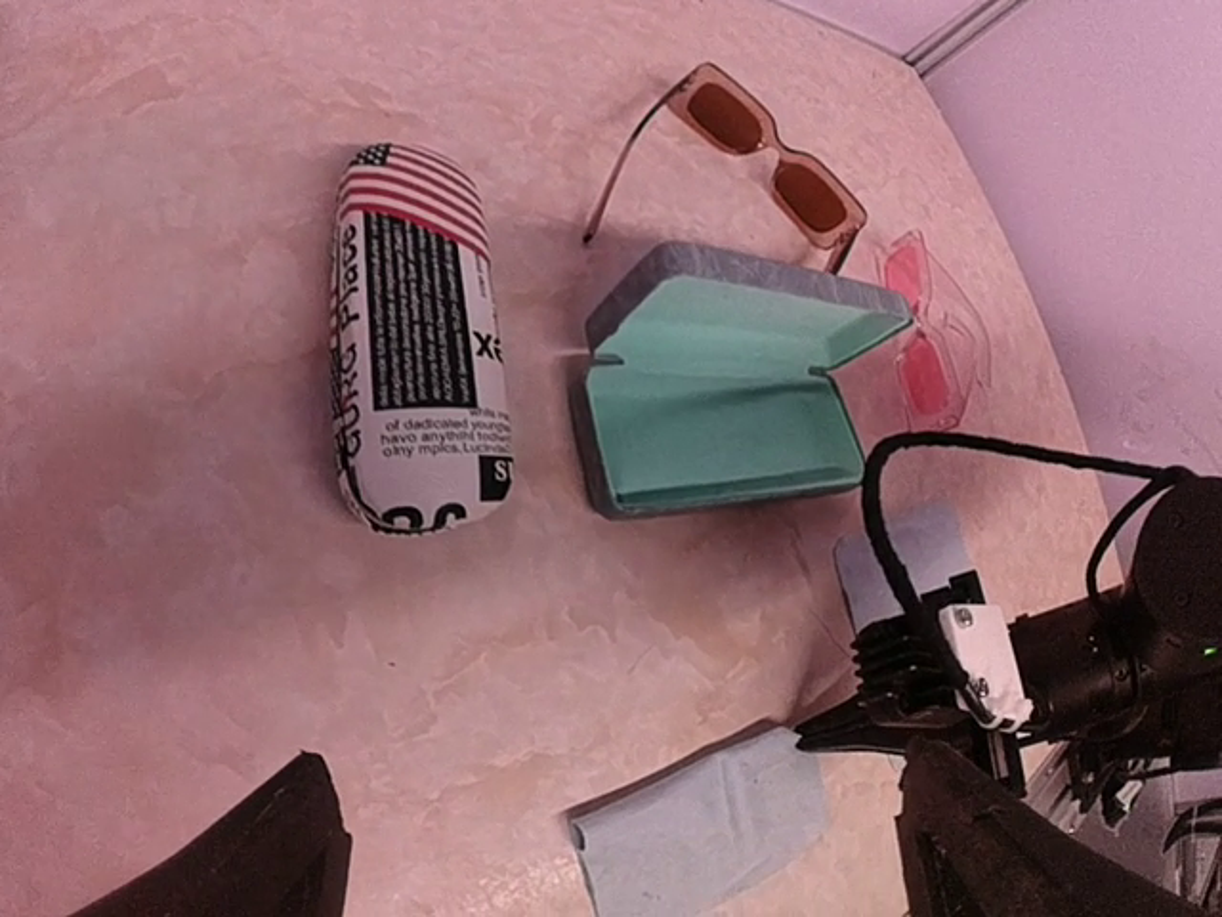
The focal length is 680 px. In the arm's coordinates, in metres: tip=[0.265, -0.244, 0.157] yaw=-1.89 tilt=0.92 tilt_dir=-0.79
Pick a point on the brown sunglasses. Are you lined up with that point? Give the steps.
Brown sunglasses: at (810, 197)
Going straight down, the gripper lands at: (403, 729)
Offset right in the image ≈ 0.222 m
Offset up in the image ≈ 0.303 m
Image right, in the arm's axes = (cos(yaw), sin(yaw)) = (cos(-1.89), sin(-1.89)) = (-0.314, -0.949)
Image up, in the arm's axes = (-sin(yaw), cos(yaw)) = (0.949, -0.314)
Move = offset right × image right + offset up × image up = 0.222 × (-0.314, -0.949) + 0.303 × (0.949, -0.314) = (0.218, -0.306) m
Goal = tip + move = (0.265, -0.244) + (0.218, -0.306) = (0.483, -0.550) m
Length of the move = √(0.218² + (-0.306)²) = 0.376 m
Lined up (within 0.02 m)? 0.376 ≥ 0.02, so no
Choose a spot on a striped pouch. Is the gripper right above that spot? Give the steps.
Striped pouch: at (411, 363)
Going straight down, the gripper lands at: (403, 729)
Offset right in the image ≈ -0.012 m
Offset up in the image ≈ 0.120 m
Image right, in the arm's axes = (cos(yaw), sin(yaw)) = (cos(-1.89), sin(-1.89)) = (-0.314, -0.949)
Image up, in the arm's axes = (-sin(yaw), cos(yaw)) = (0.949, -0.314)
Move = offset right × image right + offset up × image up = -0.012 × (-0.314, -0.949) + 0.120 × (0.949, -0.314) = (0.118, -0.026) m
Goal = tip + move = (0.265, -0.244) + (0.118, -0.026) = (0.383, -0.270) m
Length of the move = √(0.118² + (-0.026)²) = 0.121 m
Lined up (within 0.02 m)? 0.121 ≥ 0.02, so no
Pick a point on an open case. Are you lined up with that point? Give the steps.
Open case: at (716, 411)
Going straight down, the gripper lands at: (403, 729)
Offset right in the image ≈ 0.139 m
Offset up in the image ≈ 0.143 m
Image right, in the arm's axes = (cos(yaw), sin(yaw)) = (cos(-1.89), sin(-1.89)) = (-0.314, -0.949)
Image up, in the arm's axes = (-sin(yaw), cos(yaw)) = (0.949, -0.314)
Move = offset right × image right + offset up × image up = 0.139 × (-0.314, -0.949) + 0.143 × (0.949, -0.314) = (0.092, -0.177) m
Goal = tip + move = (0.265, -0.244) + (0.092, -0.177) = (0.357, -0.421) m
Length of the move = √(0.092² + (-0.177)²) = 0.199 m
Lined up (within 0.02 m)? 0.199 ≥ 0.02, so no
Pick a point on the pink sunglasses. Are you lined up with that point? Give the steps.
Pink sunglasses: at (932, 335)
Going straight down, the gripper lands at: (403, 729)
Offset right in the image ≈ 0.314 m
Offset up in the image ≈ 0.225 m
Image right, in the arm's axes = (cos(yaw), sin(yaw)) = (cos(-1.89), sin(-1.89)) = (-0.314, -0.949)
Image up, in the arm's axes = (-sin(yaw), cos(yaw)) = (0.949, -0.314)
Move = offset right × image right + offset up × image up = 0.314 × (-0.314, -0.949) + 0.225 × (0.949, -0.314) = (0.115, -0.369) m
Goal = tip + move = (0.265, -0.244) + (0.115, -0.369) = (0.380, -0.613) m
Length of the move = √(0.115² + (-0.369)²) = 0.387 m
Lined up (within 0.02 m)? 0.387 ≥ 0.02, so no
